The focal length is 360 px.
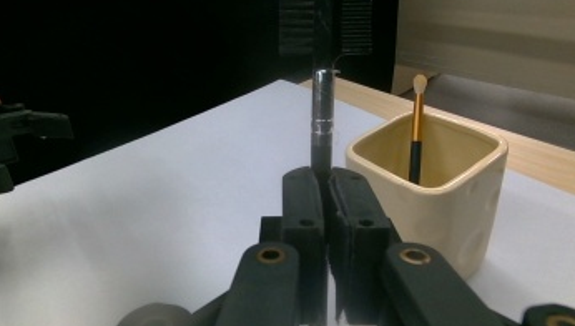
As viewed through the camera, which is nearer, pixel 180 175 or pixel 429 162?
pixel 429 162

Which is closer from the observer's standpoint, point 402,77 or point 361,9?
point 361,9

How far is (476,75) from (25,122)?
5.063 ft

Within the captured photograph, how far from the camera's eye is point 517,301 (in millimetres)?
249

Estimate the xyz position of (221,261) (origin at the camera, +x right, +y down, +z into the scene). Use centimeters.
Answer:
(-6.0, 9.1, 33.0)

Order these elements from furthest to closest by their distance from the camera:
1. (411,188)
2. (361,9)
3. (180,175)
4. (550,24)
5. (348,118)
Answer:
(550,24), (348,118), (180,175), (411,188), (361,9)

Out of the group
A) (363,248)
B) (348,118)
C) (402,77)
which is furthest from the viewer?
(402,77)

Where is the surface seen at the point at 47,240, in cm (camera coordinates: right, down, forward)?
(-26.9, 8.7, 40.0)

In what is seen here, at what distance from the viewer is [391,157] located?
280mm

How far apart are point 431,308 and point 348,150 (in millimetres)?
196

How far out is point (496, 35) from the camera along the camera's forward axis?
1.341 metres

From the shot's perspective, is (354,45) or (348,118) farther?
(348,118)

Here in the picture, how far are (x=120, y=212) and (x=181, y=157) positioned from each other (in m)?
0.118

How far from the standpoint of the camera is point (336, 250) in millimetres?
83

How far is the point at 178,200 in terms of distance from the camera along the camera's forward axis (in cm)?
42.0

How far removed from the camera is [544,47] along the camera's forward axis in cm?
123.3

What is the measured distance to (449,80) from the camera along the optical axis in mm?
2020

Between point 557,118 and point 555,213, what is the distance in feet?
5.105

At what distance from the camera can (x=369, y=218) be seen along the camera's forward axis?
0.076 m

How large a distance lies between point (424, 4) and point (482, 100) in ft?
1.952

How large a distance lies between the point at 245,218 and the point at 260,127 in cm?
19.9

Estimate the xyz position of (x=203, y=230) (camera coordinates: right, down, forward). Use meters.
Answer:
(-0.086, 0.070, 0.371)

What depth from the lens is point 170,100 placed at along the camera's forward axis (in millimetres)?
912
